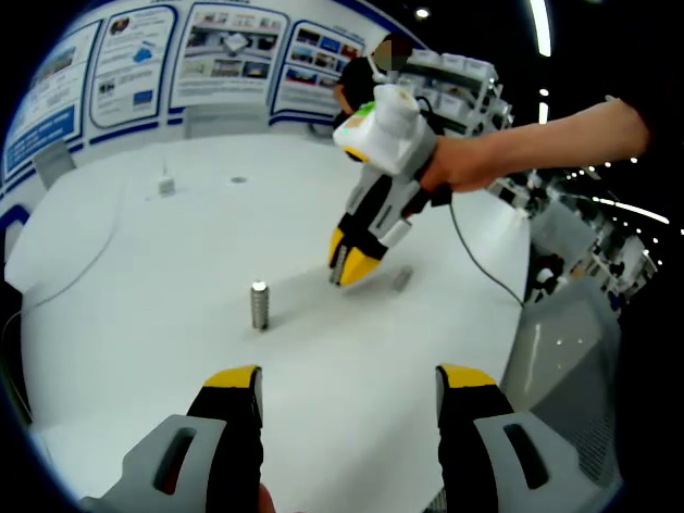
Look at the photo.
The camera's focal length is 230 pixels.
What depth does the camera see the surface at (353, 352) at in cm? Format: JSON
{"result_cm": 21.4}
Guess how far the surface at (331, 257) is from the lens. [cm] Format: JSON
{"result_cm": 27.0}
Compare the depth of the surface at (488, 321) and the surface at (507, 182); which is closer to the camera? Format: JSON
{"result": "surface at (488, 321)"}
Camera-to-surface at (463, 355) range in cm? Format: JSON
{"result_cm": 23.4}
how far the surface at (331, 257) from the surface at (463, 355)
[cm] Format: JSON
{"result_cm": 20.4}
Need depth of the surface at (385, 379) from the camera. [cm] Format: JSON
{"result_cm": 19.5}
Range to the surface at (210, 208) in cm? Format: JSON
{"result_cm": 35.2}
